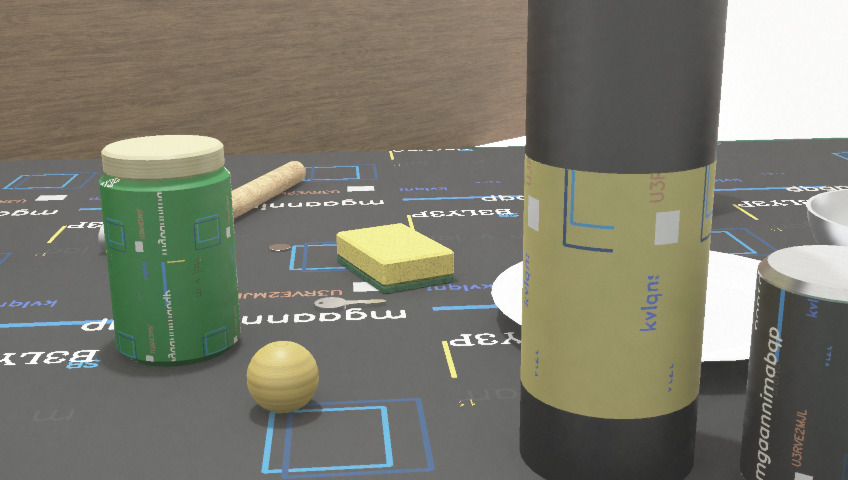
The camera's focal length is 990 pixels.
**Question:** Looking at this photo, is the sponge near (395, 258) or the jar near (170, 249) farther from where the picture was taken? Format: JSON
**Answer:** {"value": "sponge"}

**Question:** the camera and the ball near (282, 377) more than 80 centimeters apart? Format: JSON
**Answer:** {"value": false}

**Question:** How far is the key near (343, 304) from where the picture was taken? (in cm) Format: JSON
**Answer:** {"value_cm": 71.3}

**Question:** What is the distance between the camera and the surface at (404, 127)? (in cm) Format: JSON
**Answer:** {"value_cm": 483.0}

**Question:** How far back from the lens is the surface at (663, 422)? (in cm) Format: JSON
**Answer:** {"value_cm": 46.1}

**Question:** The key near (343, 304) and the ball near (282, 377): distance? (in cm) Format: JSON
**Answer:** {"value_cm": 18.2}

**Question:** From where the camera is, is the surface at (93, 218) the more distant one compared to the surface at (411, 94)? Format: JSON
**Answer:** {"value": false}

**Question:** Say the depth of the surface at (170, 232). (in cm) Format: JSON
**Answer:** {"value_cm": 58.9}

